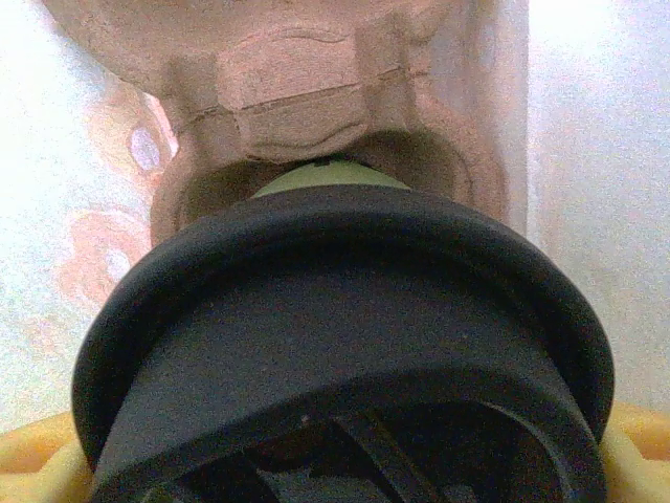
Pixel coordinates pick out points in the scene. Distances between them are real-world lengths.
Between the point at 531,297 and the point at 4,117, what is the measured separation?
6.99 inches

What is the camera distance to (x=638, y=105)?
0.497ft

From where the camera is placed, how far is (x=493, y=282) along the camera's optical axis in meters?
0.067

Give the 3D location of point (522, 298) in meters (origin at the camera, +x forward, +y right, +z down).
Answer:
(0.067, 0.030, 0.008)

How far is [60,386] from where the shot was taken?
195 millimetres

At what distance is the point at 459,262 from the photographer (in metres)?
0.065

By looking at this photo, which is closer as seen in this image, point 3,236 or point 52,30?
point 52,30

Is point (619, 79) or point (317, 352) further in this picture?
point (619, 79)

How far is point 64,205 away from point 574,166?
0.201m

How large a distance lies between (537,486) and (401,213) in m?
0.051

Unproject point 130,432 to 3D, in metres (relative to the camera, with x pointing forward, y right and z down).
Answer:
(0.054, -0.028, 0.024)

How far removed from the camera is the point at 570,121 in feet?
0.502

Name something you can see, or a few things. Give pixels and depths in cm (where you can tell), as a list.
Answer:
- brown pulp cup carrier (304, 94)
- takeout coffee (335, 314): 5.5 cm

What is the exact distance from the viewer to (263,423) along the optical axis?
0.048 m

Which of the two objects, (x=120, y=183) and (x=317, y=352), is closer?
(x=317, y=352)

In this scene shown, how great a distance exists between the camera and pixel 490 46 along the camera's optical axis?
0.141 m

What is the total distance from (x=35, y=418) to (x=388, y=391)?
0.760ft

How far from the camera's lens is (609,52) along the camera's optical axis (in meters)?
0.143
